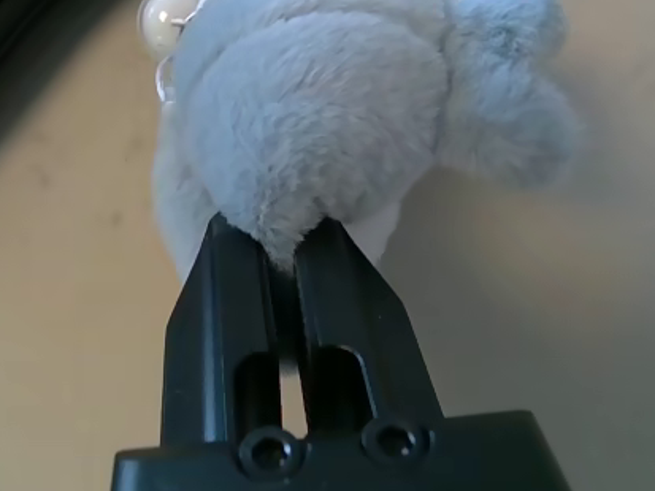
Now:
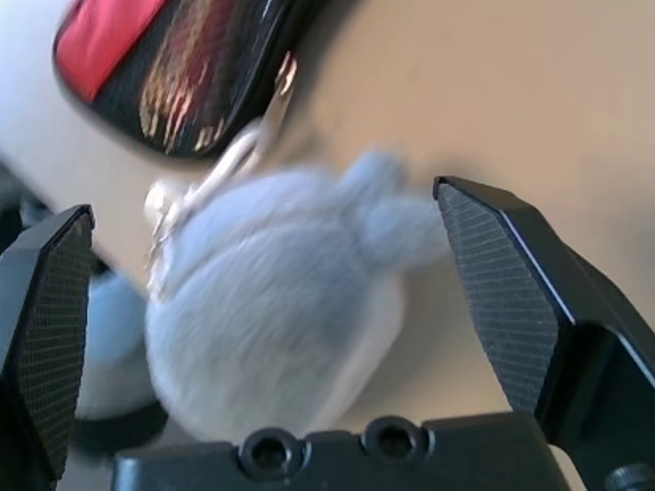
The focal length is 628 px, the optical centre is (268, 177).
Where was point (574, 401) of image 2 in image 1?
on the gripper
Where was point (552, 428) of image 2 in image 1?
on the gripper
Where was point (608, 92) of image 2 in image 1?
hidden
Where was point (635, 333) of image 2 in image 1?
on the gripper
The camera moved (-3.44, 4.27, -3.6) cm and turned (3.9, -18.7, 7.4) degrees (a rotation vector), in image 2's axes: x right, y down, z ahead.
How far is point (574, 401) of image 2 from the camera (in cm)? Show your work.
Same point in image 1: it moves with the camera, so can't triangulate
Depth by eye ≈ 9.0 cm
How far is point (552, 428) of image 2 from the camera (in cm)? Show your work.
Same point in image 1: it moves with the camera, so can't triangulate
Depth by eye ≈ 9.4 cm
